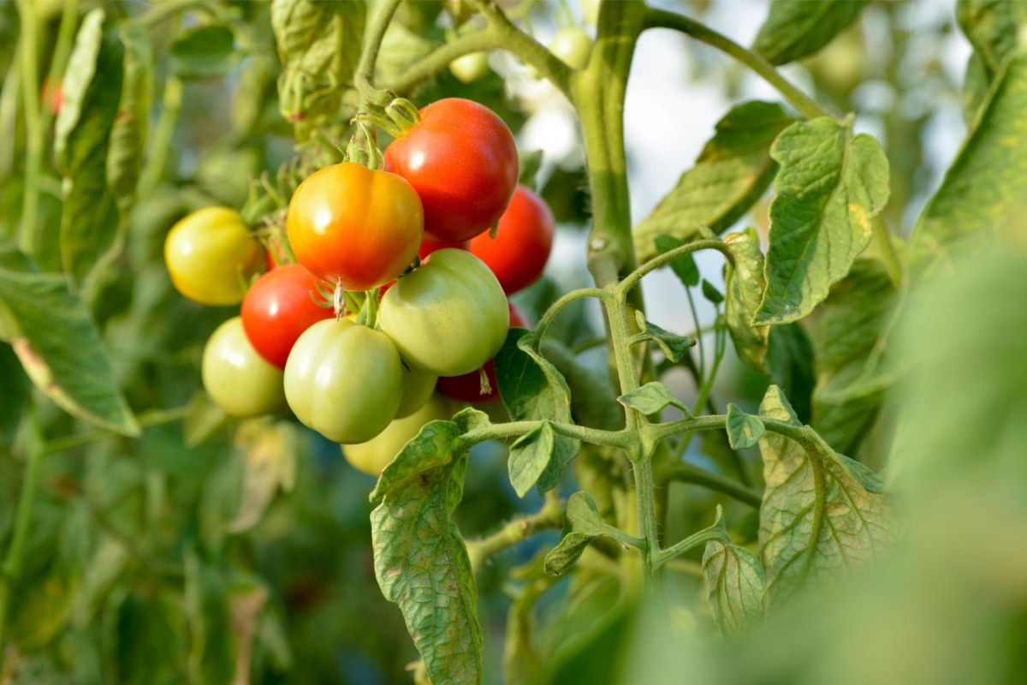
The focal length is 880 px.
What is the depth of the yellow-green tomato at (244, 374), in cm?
49.9
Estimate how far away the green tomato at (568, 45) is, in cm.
60.0
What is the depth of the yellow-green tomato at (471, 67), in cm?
63.2
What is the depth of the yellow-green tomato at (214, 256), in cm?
52.5
